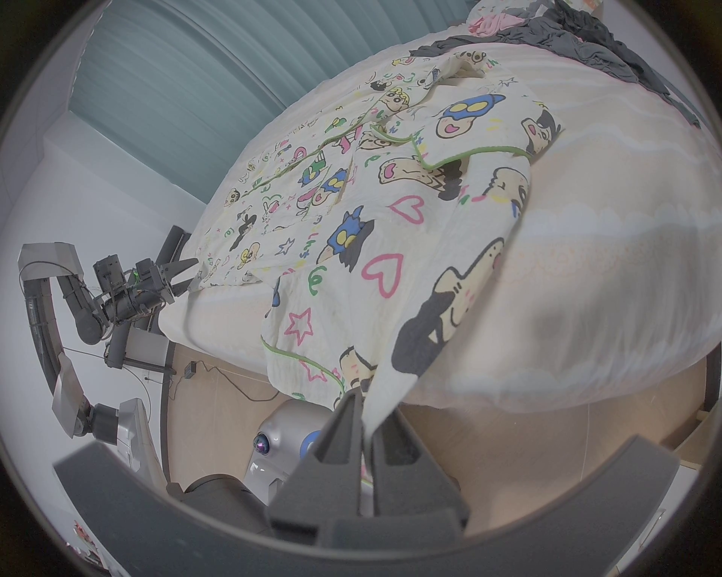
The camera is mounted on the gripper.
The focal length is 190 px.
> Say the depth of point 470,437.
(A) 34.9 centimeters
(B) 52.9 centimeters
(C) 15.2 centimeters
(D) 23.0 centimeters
A
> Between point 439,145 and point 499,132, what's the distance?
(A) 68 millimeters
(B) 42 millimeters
B
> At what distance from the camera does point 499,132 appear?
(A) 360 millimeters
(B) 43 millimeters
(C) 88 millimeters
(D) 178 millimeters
C
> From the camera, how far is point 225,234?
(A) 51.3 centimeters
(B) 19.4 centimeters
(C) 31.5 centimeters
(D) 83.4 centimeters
C
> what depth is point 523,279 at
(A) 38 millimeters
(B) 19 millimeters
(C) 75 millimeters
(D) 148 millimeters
C
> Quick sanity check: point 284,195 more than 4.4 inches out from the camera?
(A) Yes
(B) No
A
